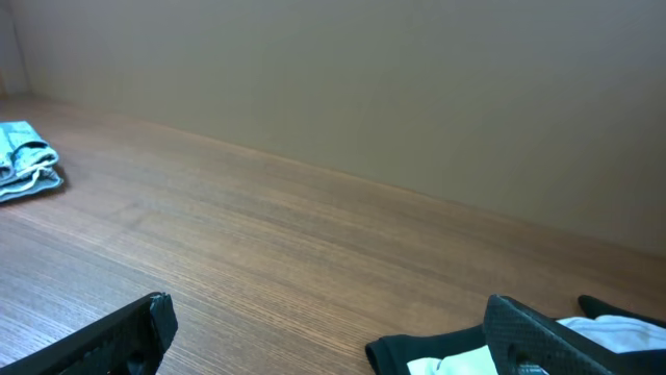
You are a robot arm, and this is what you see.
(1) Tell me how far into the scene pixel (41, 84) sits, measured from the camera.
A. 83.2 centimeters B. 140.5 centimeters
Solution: A
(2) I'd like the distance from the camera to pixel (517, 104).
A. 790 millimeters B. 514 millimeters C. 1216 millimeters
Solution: B
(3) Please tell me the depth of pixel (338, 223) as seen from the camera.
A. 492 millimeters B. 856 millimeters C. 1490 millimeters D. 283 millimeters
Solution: A
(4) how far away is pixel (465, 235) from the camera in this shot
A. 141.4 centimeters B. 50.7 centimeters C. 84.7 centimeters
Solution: B
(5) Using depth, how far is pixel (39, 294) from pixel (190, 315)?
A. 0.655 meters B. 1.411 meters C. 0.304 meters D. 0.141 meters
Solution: D
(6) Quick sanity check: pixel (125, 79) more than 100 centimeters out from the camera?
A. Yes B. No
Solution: B
